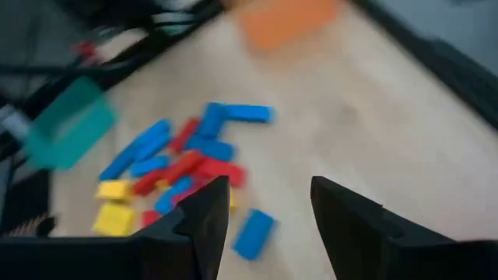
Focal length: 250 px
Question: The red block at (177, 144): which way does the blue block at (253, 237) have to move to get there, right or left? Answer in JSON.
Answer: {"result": "left"}

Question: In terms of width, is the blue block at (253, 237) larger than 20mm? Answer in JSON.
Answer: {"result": true}

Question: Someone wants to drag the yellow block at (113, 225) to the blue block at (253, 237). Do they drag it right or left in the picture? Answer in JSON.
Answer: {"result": "right"}

